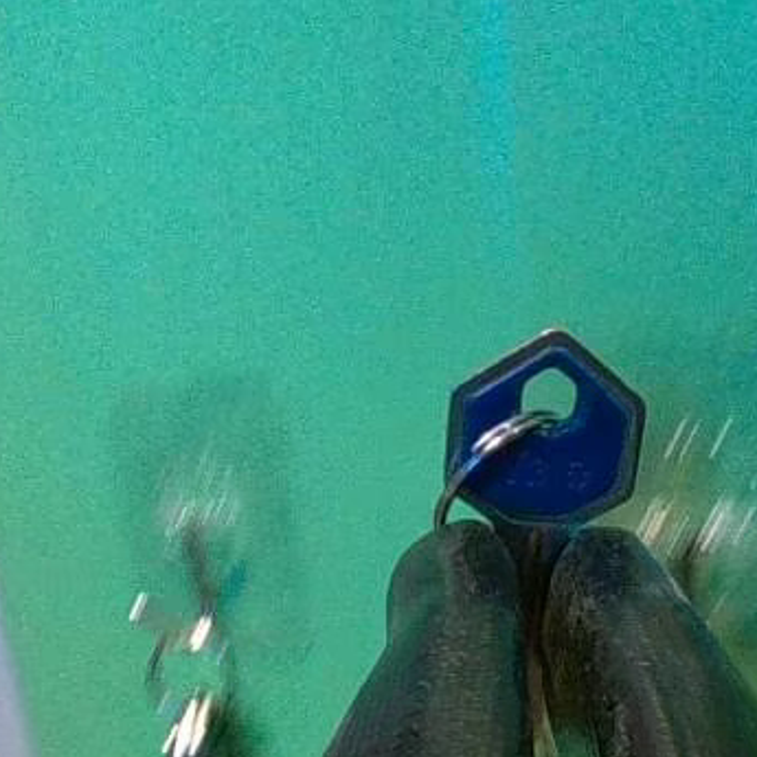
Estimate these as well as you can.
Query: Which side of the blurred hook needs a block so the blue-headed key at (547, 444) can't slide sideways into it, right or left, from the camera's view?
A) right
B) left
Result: B
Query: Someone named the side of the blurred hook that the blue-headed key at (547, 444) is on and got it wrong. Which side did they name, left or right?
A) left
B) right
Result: B
